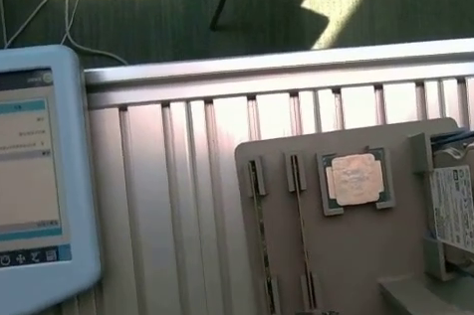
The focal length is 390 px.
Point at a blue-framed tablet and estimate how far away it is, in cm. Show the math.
Pixel: (38, 241)
Edges: (38, 47), (38, 311)
Apparent size = 311 - 47 = 264 px
Actual size: about 22.2 cm
Distance = focal length * actual size / apparent size = 390 * 22.2 / 264 = 32.8 cm
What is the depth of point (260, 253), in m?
0.36
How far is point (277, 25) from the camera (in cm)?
118.2
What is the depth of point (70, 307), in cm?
36.2
